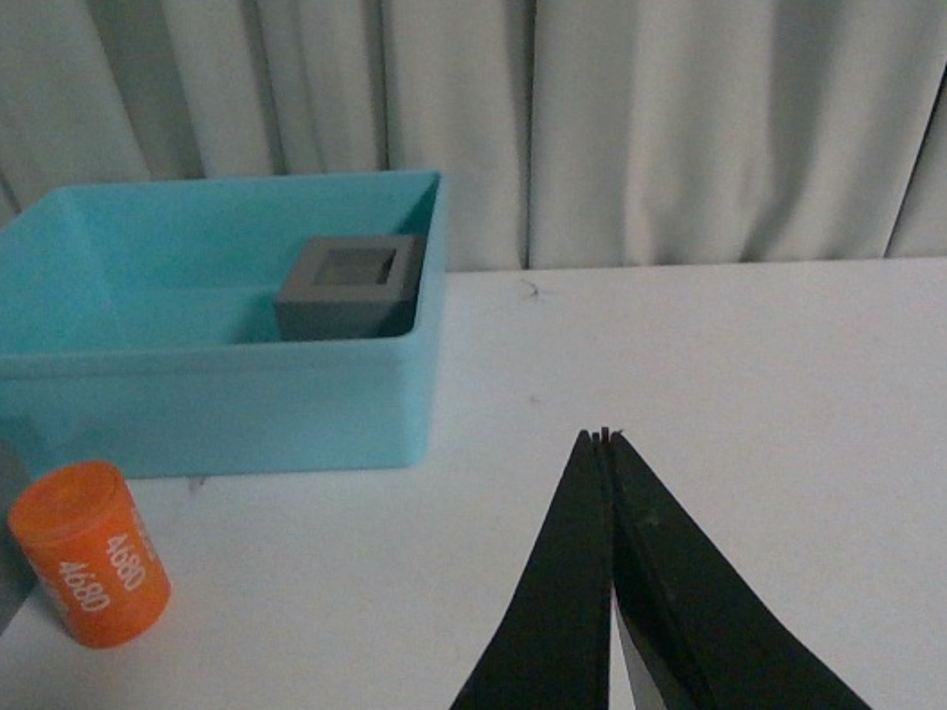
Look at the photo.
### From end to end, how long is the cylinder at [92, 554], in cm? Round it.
That's around 9 centimetres.

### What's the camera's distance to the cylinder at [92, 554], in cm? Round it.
Maybe 32 centimetres.

